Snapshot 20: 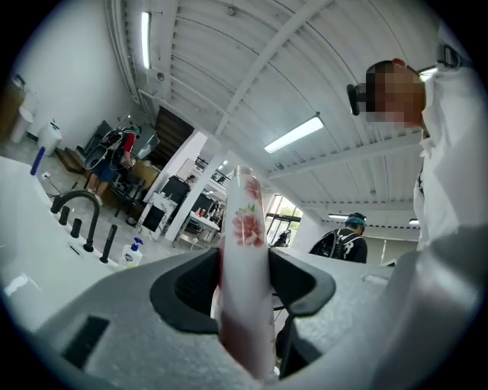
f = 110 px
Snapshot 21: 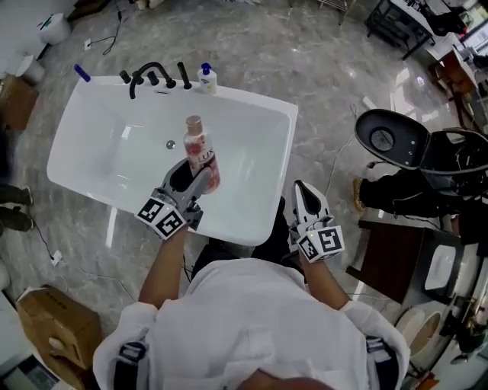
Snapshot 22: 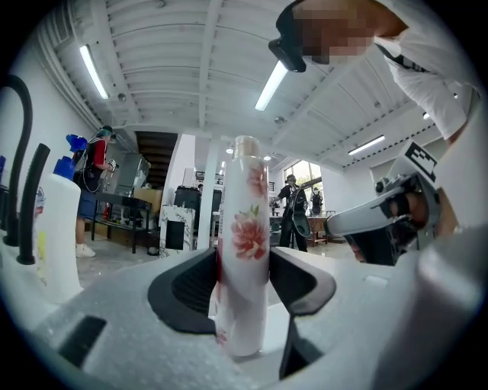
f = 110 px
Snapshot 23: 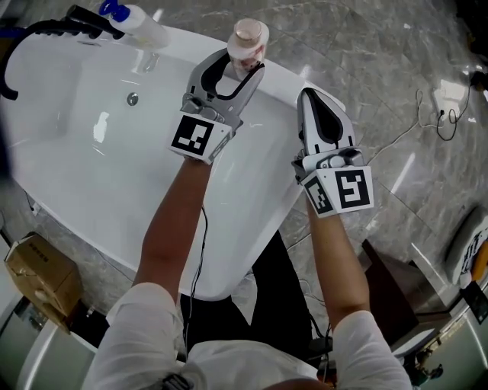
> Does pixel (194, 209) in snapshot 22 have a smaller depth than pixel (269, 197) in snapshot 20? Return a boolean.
True
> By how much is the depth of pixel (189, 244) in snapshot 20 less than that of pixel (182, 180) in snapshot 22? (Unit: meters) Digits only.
0.77
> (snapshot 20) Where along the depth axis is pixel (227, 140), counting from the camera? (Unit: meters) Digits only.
2.90
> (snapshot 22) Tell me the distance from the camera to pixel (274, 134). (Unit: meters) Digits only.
2.86
